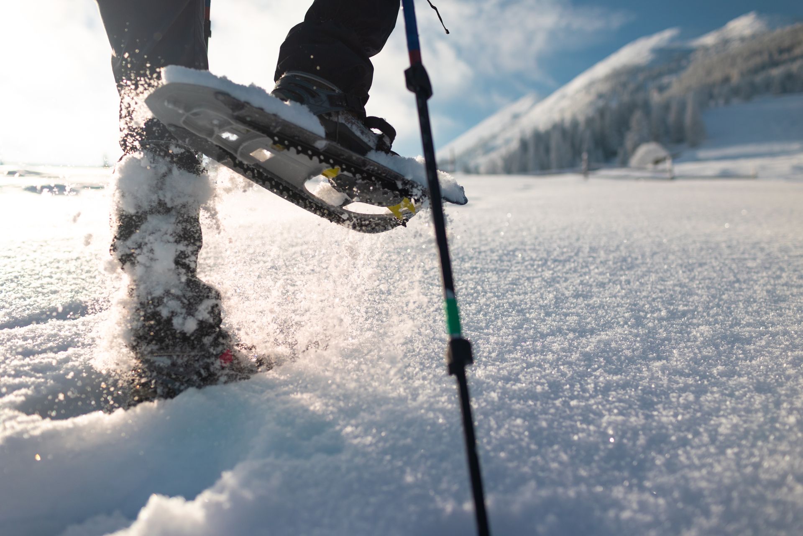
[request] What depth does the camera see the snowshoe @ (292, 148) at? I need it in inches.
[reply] 30.9 inches, roughly.
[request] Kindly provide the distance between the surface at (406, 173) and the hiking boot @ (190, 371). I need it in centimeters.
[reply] Roughly 48.6 centimeters in a straight line.
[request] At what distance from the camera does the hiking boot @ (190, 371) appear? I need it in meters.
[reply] About 0.734 meters.
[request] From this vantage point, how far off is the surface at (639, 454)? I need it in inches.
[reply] Roughly 21.6 inches from the viewpoint.
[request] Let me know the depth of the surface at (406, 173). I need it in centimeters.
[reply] Around 83.8 centimeters.
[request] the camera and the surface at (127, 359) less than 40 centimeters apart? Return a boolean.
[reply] False
